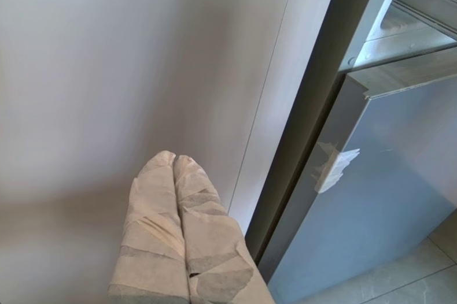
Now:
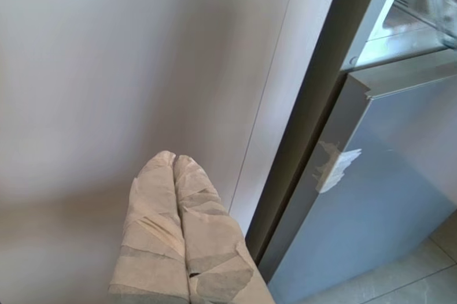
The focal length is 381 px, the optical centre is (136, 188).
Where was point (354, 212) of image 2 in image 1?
[353, 213]
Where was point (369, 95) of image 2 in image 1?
[368, 95]
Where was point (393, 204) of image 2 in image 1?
[391, 204]
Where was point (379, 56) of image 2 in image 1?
[377, 56]
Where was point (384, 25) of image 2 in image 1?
[383, 25]
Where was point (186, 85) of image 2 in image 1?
[185, 86]
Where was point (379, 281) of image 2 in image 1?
[379, 281]
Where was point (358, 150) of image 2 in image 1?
[356, 150]
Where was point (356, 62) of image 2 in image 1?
[354, 63]
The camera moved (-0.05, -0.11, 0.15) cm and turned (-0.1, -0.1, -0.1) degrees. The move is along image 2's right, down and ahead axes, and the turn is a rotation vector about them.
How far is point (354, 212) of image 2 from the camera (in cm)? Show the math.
Same point in image 1: (353, 213)
Lens distortion: small
Without the rotation = (353, 213) rotated by (0.1, 0.1, 0.1) degrees = (354, 213)
Parallax in y = 213 − 212 = 1 px, too small to triangulate
Depth by eye ≈ 76.1 cm
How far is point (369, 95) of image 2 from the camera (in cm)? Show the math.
Same point in image 1: (368, 95)
Lens distortion: small
Without the rotation = (368, 95) rotated by (0.1, 0.1, 0.1) degrees = (369, 95)
Parallax in x = 369 − 369 = 0 px, too small to triangulate
Depth by eye ≈ 49.2 cm
